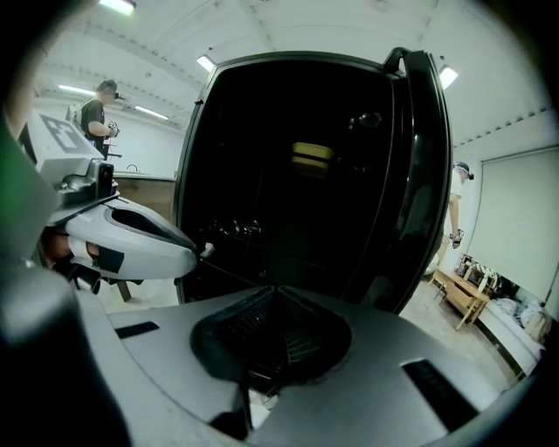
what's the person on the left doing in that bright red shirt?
their shirt is black, not red
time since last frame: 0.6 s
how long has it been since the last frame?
0.6 s
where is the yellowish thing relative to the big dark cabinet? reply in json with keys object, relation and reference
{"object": "yellowish thing", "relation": "in", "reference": "big dark cabinet"}
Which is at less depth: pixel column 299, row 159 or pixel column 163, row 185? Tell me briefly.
Closer: pixel column 299, row 159
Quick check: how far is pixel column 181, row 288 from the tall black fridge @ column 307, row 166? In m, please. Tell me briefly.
Estimated: 0.452 m.
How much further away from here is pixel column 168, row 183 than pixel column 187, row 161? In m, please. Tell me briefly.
My estimate is 0.454 m.
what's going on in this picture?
a wide fisheye view from a gripper faces a big, dark, open cabinet that looks like a fridge, in a white room with a person standing on either side.
